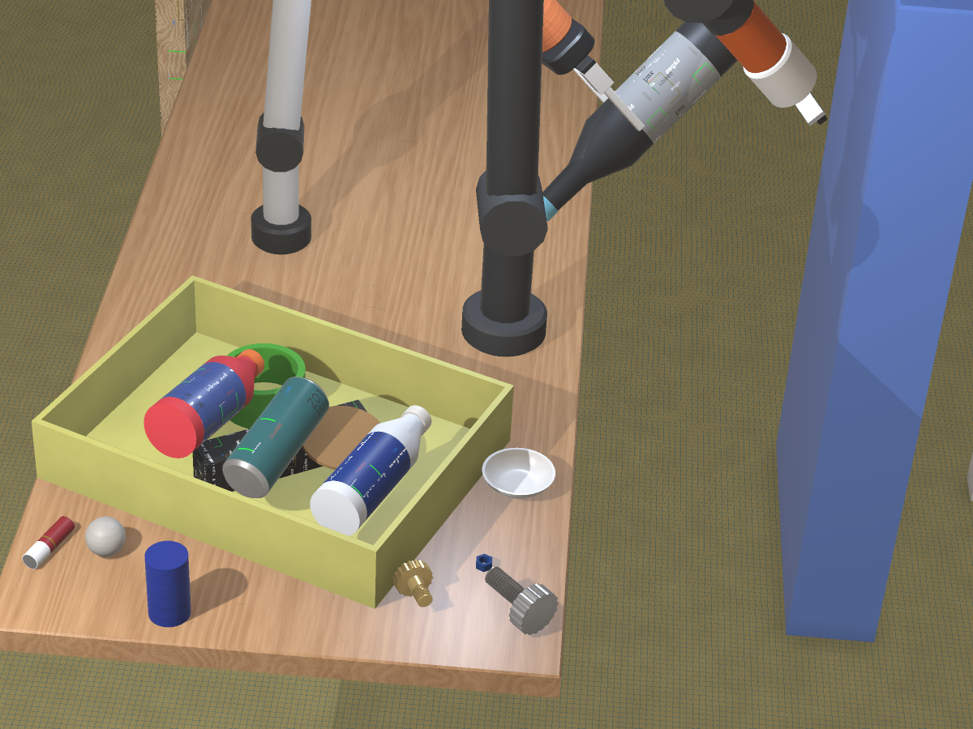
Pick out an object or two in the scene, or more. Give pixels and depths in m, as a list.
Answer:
- nut (483, 562): 2.208 m
- ball (105, 536): 2.164 m

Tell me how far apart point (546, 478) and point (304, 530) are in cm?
29.5

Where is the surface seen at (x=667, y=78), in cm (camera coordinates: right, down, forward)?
(20.9, -33.0, 253.2)

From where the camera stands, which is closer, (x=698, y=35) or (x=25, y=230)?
(x=698, y=35)

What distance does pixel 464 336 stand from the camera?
250.1cm

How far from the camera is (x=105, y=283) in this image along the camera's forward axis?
162.65 inches

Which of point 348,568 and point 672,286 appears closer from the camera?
point 348,568

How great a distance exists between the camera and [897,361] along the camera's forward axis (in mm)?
3121

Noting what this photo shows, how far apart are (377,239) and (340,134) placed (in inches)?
9.64

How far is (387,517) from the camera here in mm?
2252

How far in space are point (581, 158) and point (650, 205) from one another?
6.214 ft

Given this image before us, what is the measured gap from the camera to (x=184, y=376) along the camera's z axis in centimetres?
242.3

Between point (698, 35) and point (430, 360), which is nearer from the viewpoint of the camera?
point (430, 360)

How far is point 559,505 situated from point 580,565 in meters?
1.30

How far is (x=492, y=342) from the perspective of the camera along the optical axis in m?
2.47

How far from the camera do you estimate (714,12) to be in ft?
7.18

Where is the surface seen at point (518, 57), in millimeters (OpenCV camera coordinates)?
(33, -317, 2270)

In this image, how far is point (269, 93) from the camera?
2.51m
